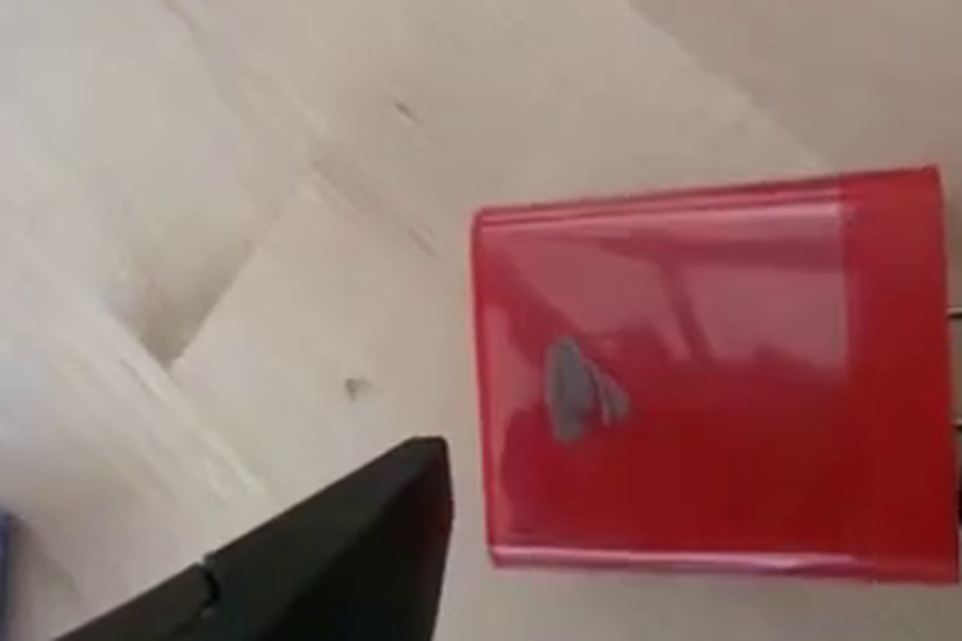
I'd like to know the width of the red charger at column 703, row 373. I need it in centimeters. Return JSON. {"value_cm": 5.2}
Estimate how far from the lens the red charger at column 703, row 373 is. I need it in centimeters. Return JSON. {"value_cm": 10.8}
